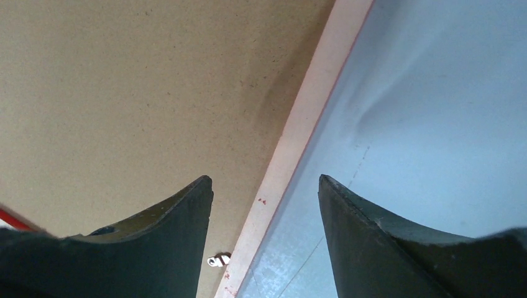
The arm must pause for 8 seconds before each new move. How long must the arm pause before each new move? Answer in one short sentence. It must pause for 8 seconds.
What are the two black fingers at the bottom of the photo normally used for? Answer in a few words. Grasping and holding objects
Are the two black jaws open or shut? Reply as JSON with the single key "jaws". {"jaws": "open"}
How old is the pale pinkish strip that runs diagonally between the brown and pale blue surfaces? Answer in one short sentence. The photo can't show how old the strip is.
camera to the board at (124, 80) distance pls about 0.191 meters
